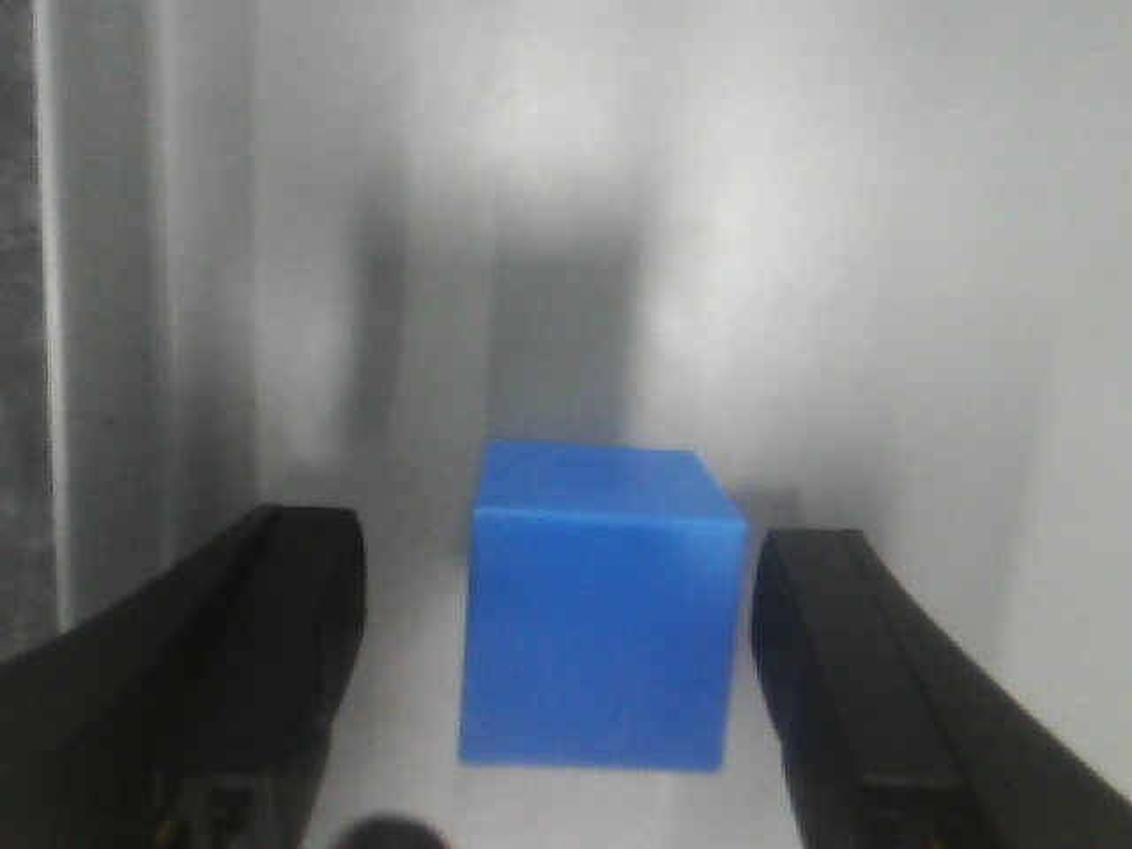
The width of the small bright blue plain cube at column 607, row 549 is 3.2 centimeters.
